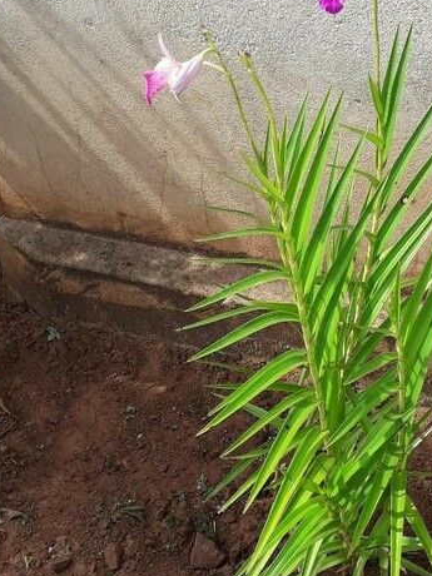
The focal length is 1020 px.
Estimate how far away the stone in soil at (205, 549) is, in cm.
253.3
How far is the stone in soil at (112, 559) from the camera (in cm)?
257.8
